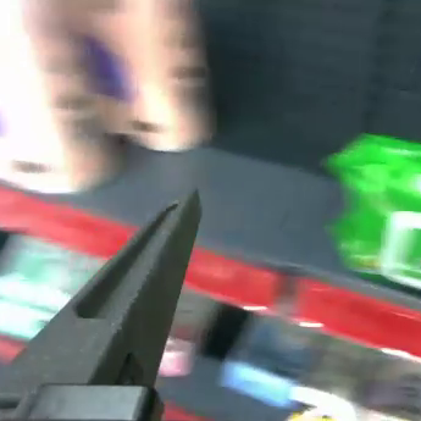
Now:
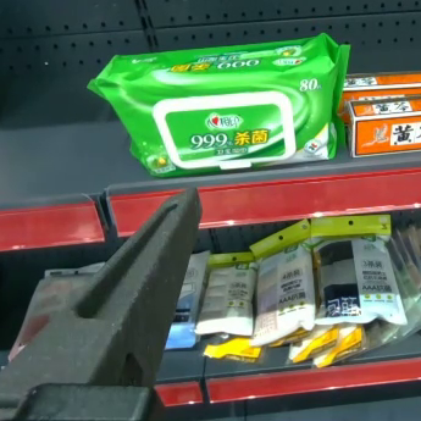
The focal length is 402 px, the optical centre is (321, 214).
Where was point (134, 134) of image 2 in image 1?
[357, 229]
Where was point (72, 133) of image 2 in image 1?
[275, 178]
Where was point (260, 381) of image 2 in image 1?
out of view
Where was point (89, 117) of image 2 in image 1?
[296, 162]
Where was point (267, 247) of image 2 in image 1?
hidden
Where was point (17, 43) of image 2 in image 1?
[252, 65]
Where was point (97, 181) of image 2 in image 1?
[288, 250]
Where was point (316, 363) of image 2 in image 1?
out of view
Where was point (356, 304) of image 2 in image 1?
out of view
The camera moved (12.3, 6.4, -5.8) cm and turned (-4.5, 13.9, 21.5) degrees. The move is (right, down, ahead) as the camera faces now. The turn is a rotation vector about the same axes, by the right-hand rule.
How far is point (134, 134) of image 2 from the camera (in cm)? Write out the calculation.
Match in image 1: (357, 229)
Lens distortion: small
With the camera's turn undone = (357, 229) rotated by (4.5, -13.9, -21.5) degrees = (258, 202)
Parallax in x = 258 − 134 = 124 px
Pixels from centre = 258 − 321 = -63 px
Depth = (focal length × move right − pixels from centre × move ahead) / parallax = (402 × 12.3 − (-63) × (-5.8)) / 124 = (4944.6 − 365.4) / 124 = 4579.2 / 124 = 36.9 cm
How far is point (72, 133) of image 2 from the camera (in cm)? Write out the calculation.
Match in image 1: (275, 178)
Lens distortion: small
With the camera's turn undone = (275, 178) rotated by (4.5, -13.9, -21.5) degrees = (156, 183)
Parallax in x = 156 − 72 = 84 px
Pixels from centre = 156 − 321 = -165 px
Depth = (focal length × move right − pixels from centre × move ahead) / parallax = (402 × 12.3 − (-165) × (-5.8)) / 84 = (4944.6 − 957) / 84 = 3987.6 / 84 = 47.5 cm
